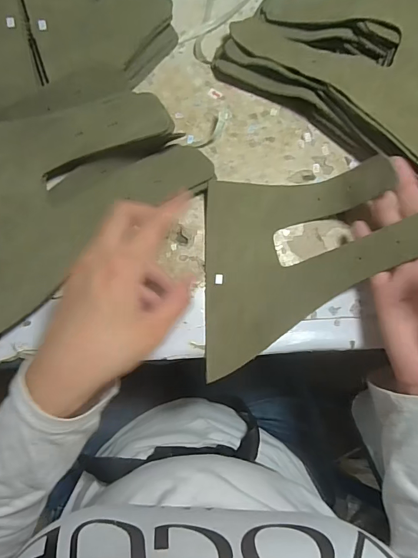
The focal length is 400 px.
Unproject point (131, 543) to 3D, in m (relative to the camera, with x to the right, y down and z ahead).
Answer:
(-0.039, 0.134, 0.190)

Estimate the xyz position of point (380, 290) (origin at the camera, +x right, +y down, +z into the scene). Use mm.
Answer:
(127, 10, 303)

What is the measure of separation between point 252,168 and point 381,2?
0.158 m

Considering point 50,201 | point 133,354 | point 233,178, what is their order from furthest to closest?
1. point 233,178
2. point 50,201
3. point 133,354

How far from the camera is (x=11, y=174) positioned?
11.99 inches

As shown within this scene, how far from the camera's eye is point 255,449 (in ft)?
1.198

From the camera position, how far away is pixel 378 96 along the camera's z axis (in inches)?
12.70

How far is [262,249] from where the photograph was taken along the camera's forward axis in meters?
0.330

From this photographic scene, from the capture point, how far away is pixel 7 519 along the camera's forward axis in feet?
0.844

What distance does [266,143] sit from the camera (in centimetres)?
34.7

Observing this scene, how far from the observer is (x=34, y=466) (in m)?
0.238

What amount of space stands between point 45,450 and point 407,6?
0.419 m

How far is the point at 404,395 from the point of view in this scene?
283mm

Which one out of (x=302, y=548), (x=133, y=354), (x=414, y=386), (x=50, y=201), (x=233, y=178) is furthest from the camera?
(x=233, y=178)

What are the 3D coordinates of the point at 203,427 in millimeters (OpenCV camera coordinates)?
(-5, 146, 379)

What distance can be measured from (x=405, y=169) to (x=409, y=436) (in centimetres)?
19.1

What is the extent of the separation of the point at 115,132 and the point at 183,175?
6.0 cm

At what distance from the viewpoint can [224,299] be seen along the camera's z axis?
0.320 meters

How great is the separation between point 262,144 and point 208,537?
29.1cm

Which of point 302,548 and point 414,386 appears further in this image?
point 414,386

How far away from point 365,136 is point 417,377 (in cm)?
18.7

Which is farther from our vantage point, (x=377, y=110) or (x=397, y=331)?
(x=377, y=110)

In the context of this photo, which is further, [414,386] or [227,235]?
[227,235]
